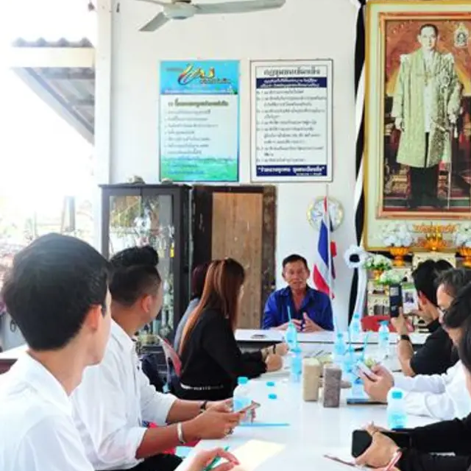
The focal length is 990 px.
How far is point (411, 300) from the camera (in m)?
4.274
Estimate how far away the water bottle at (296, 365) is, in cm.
406.7
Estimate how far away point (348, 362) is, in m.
4.068
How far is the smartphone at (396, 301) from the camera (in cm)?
435.0
